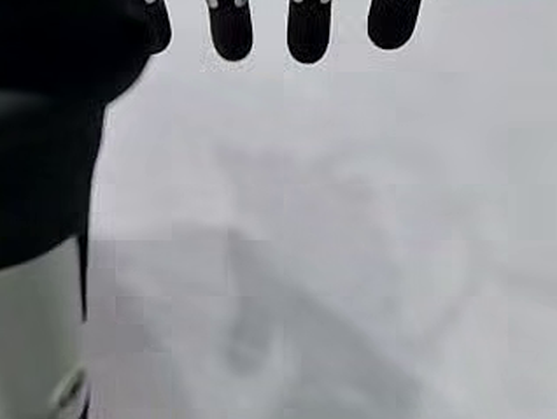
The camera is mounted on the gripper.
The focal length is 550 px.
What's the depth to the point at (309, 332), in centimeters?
42.6

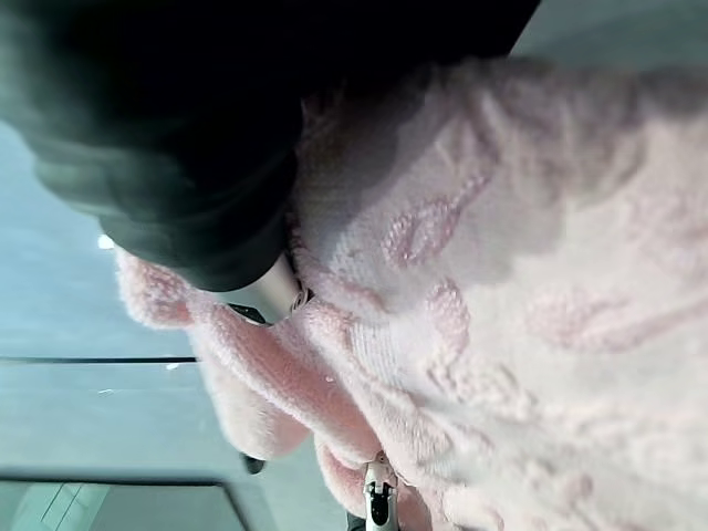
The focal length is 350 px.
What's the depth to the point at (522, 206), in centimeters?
10.9

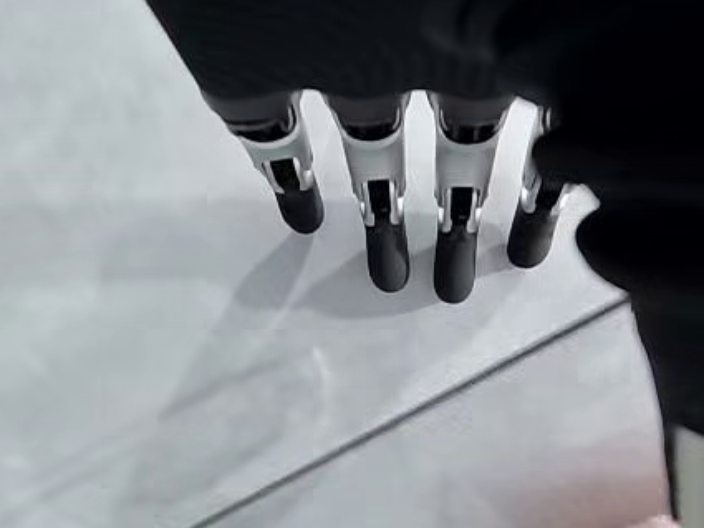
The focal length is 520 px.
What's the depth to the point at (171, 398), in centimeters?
30.4

